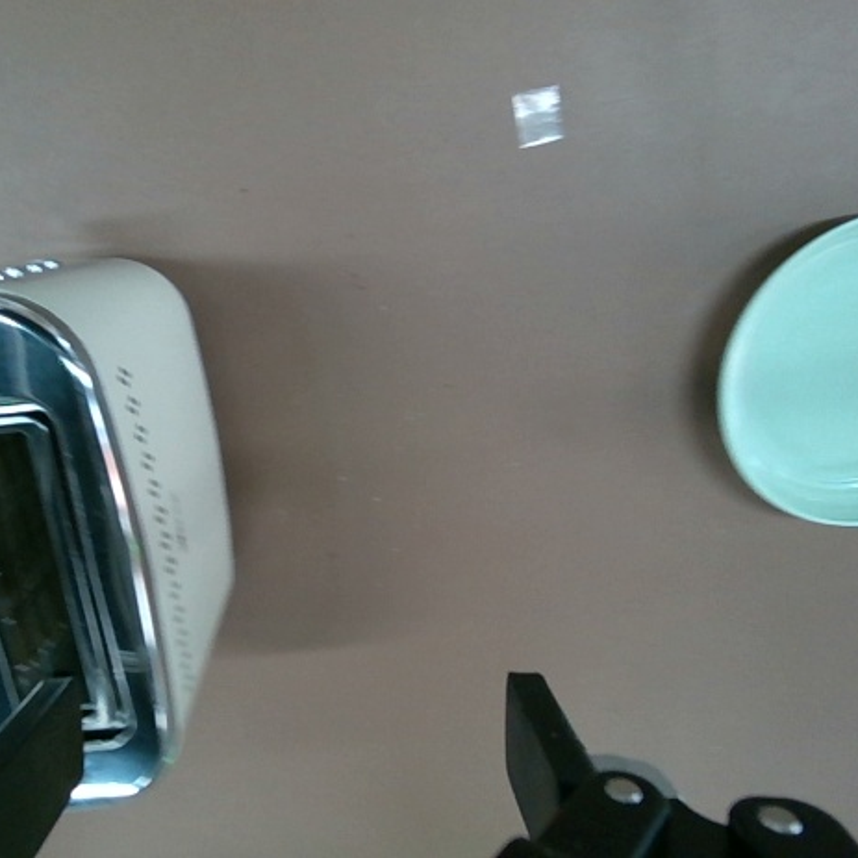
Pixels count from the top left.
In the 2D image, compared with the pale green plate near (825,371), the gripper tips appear lower.
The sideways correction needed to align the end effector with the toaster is 11 centimeters to the left.
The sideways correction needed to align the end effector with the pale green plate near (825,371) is 31 centimeters to the right.
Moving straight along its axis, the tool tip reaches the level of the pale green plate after 29 centimeters.
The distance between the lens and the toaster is 27 centimeters.
